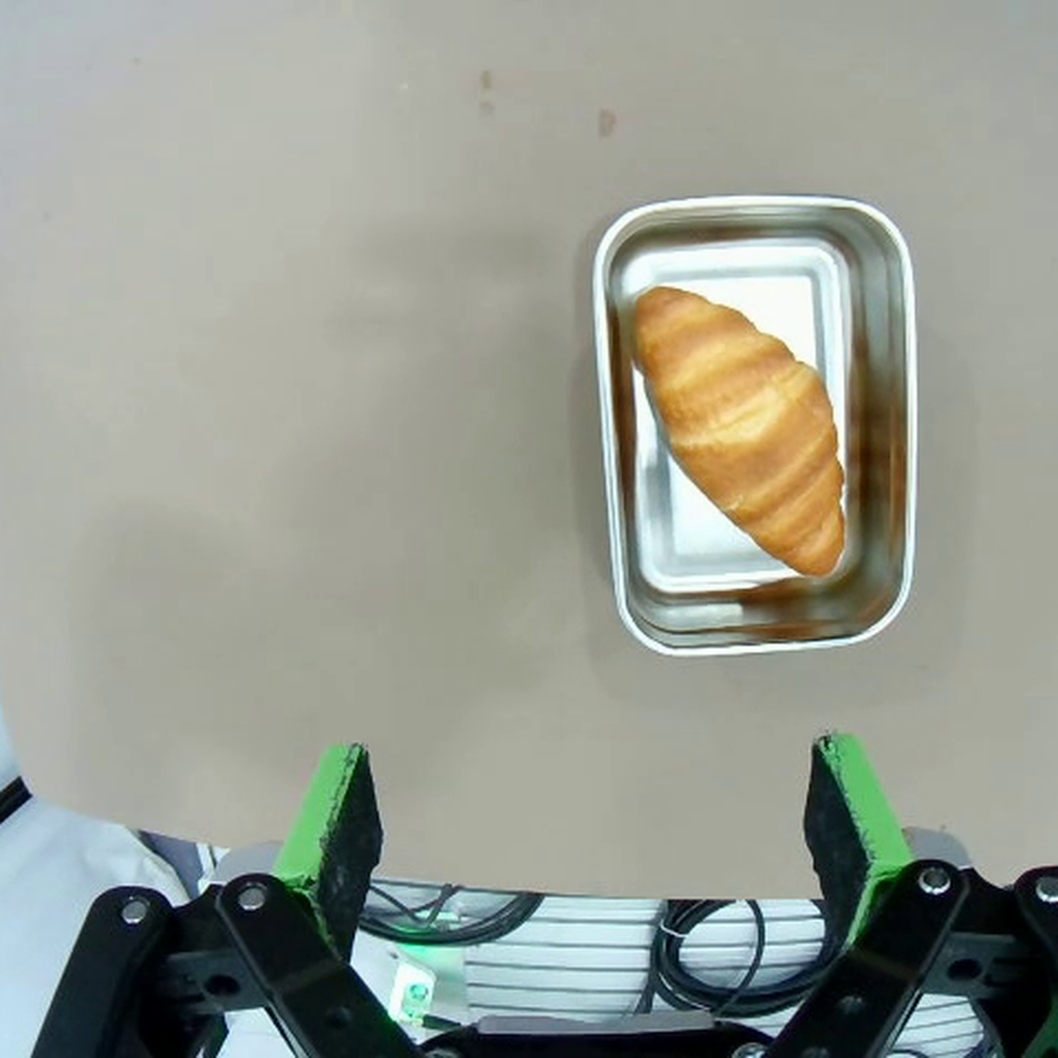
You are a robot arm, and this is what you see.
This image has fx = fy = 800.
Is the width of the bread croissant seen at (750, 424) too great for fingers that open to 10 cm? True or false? False
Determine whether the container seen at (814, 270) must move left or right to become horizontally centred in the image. left
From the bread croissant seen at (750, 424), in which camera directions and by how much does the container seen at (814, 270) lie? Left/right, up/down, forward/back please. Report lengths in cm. 3.9 to the right, 7.6 up, 2.6 forward
